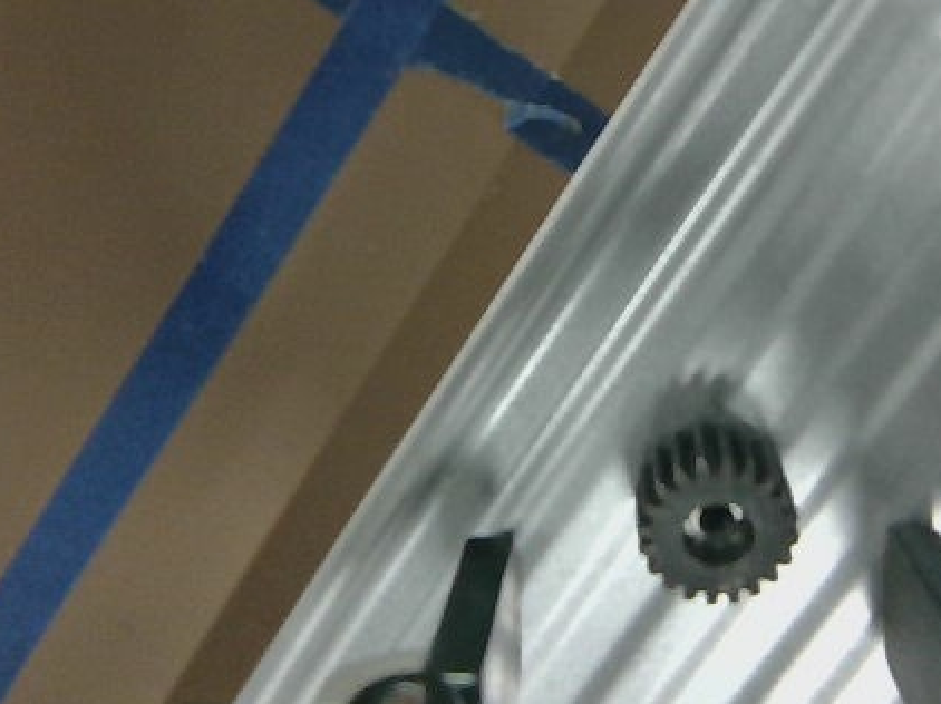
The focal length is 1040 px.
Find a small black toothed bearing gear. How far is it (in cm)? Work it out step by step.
Location: (714, 493)
Endpoints: (684, 428), (739, 593)
Apparent size = sqrt((739 - 684)^2 + (593 - 428)^2) = 174 px
Physical size ≈ 2.3 cm
Depth = focal length * physical size / apparent size = 1040 * 2.3 / 174 = 13.7 cm
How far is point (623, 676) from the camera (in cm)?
15.7
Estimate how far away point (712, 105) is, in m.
0.139
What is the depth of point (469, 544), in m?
0.150
